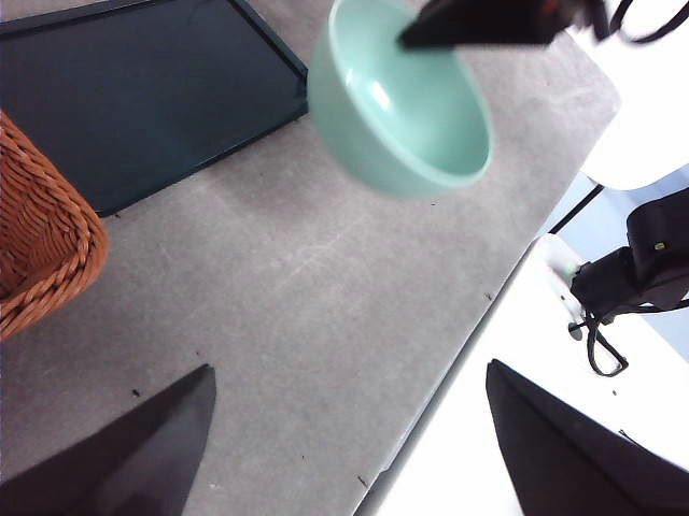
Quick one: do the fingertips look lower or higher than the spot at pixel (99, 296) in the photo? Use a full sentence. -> The fingertips are lower in the photo.
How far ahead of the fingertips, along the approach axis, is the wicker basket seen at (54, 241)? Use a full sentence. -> The wicker basket seen at (54, 241) lies ahead of the gripper tips, along the gripper axis, by 14.7 cm.
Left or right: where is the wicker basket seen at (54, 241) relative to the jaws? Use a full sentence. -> With respect to the fingers, the wicker basket seen at (54, 241) is located on the left.
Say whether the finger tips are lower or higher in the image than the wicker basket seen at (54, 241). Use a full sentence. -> In the image, the finger tips appear lower than the wicker basket seen at (54, 241).
